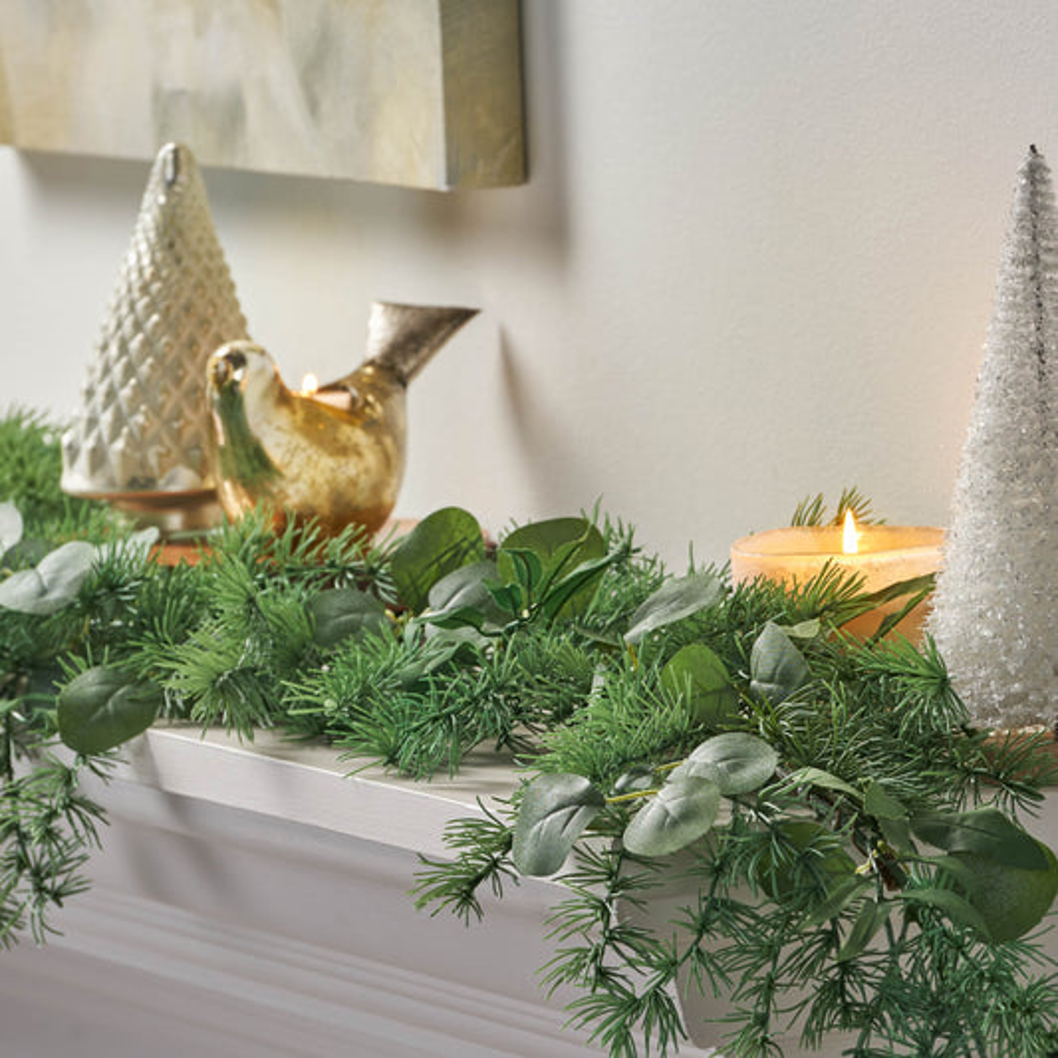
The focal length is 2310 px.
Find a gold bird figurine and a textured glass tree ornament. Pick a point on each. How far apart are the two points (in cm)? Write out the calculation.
Gold bird figurine: pixel (322, 425), depth ≈ 127.8 cm
Textured glass tree ornament: pixel (157, 362), depth ≈ 136.7 cm
Gap in the image plane ≈ 11.3 cm
Depth gap = 136.7 - 127.8 = 8.9 cm
Total distance = √(gap in the image plane² + depth gap²) = √(11.3² + 8.9²) = 14.4 cm
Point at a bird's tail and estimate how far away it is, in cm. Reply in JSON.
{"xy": [411, 334], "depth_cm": 133.3}
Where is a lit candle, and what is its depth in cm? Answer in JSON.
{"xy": [850, 556], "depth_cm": 105.7}
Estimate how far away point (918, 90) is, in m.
1.142
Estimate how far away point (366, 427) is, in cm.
129.7
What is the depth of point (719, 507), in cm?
127.5
